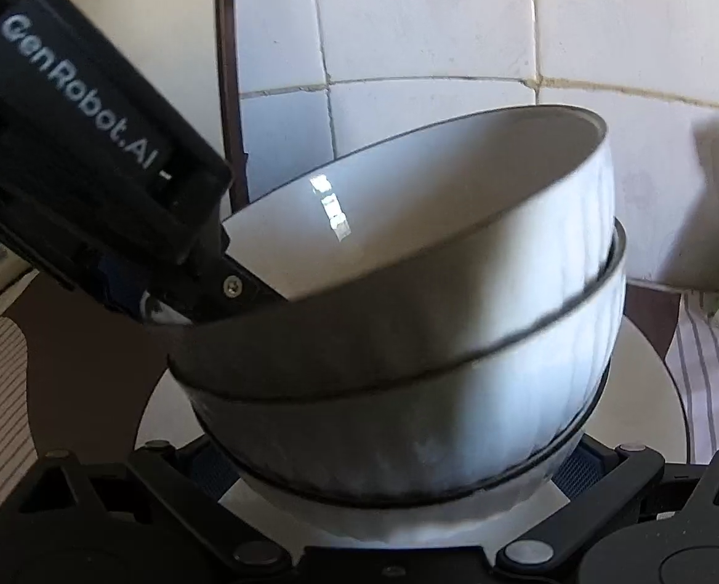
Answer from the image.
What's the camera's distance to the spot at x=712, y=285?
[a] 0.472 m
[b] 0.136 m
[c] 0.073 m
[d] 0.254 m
d
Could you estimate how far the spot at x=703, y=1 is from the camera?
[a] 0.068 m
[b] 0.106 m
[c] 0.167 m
c
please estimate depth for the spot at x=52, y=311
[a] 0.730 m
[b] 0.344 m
b
